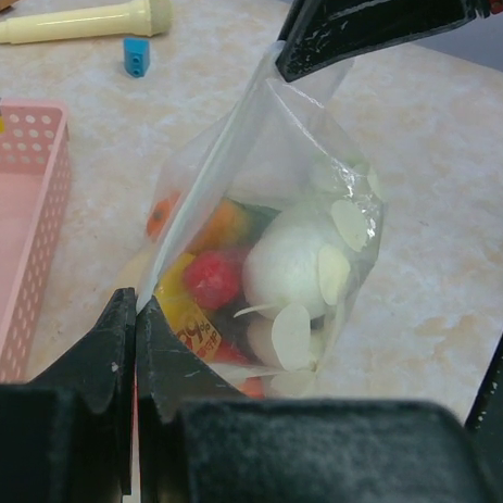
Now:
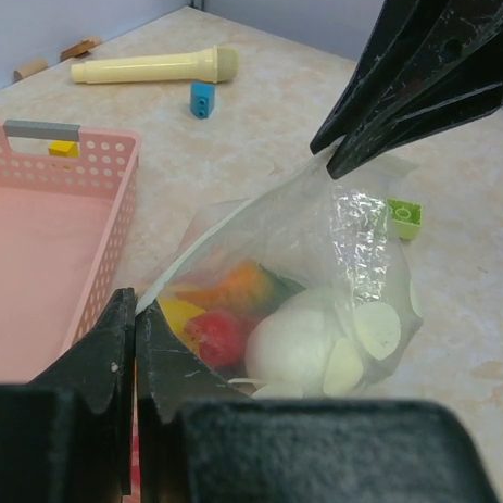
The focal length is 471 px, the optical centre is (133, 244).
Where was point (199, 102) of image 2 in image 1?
[133, 60]
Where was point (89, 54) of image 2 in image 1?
[12, 9]
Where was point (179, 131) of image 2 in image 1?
[114, 93]
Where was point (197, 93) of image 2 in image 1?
[130, 50]
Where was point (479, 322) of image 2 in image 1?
[421, 277]
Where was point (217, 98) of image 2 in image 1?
[153, 53]
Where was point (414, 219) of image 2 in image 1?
hidden
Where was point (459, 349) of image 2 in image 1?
[402, 307]
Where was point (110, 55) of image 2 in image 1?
[35, 10]
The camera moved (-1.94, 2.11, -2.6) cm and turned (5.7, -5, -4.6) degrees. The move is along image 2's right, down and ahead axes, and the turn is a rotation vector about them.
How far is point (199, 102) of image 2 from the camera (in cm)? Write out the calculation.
Match in image 1: (133, 60)
Lens distortion: small
Without the rotation = (133, 60) rotated by (-5.7, 5, 4.6) degrees = (186, 114)
Shift in x = 186 - 199 = -13 px
Pixels from centre = 186 - 133 = 53 px
Depth = (focal length * move right - pixels from centre * move ahead) / shift = (471 * (-1.94) - 53 * (-2.6)) / (-13) = (-913.74 - (-137.8)) / (-13) = -775.94 / (-13) = 59.7 cm
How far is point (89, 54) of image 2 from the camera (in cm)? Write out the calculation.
Match in image 1: (12, 9)
Lens distortion: small
Without the rotation = (12, 9) rotated by (-5.7, 5, 4.6) degrees = (75, 61)
Shift in x = 75 - 89 = -14 px
Pixels from centre = 75 - 133 = -58 px
Depth = (focal length * move right - pixels from centre * move ahead) / shift = (471 * (-1.94) - (-58) * (-2.6)) / (-14) = (-913.74 - 150.8) / (-14) = -1064.54 / (-14) = 76.0 cm
